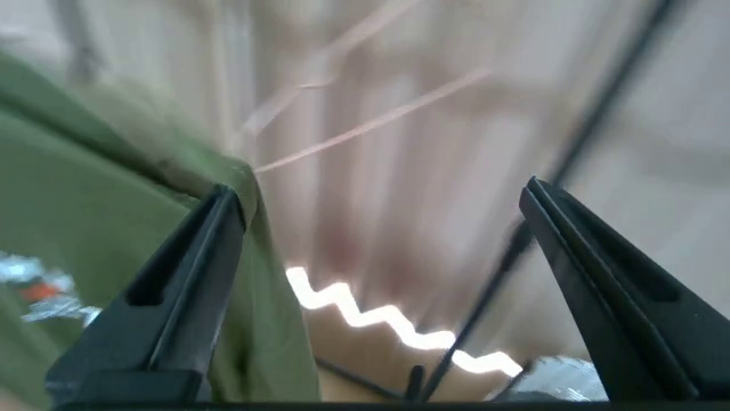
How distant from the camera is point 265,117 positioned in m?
0.848

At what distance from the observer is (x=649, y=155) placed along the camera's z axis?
0.696 metres

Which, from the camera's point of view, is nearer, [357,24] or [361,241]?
[357,24]

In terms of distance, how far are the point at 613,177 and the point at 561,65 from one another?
0.273 m

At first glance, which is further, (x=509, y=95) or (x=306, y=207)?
(x=306, y=207)

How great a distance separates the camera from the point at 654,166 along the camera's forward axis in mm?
706

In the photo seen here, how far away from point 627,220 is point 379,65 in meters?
0.627

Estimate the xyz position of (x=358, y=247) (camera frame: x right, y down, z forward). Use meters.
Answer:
(-0.017, 0.118, 1.094)

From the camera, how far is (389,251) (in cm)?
107.5

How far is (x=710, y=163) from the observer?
0.678 meters

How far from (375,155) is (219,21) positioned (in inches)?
16.41

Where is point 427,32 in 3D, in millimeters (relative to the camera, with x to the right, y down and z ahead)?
(109, -304, 641)

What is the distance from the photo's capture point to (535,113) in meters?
0.692

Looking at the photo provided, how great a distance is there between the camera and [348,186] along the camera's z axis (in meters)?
0.938

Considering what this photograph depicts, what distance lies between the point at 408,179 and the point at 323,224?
30.8 cm

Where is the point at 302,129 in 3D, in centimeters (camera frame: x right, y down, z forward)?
(-14.1, -17.7, 84.7)

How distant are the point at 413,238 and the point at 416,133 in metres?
0.331

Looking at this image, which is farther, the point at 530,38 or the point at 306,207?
the point at 306,207

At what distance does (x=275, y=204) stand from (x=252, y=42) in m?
0.456

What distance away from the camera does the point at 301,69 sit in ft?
2.446

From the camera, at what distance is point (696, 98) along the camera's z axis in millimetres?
610
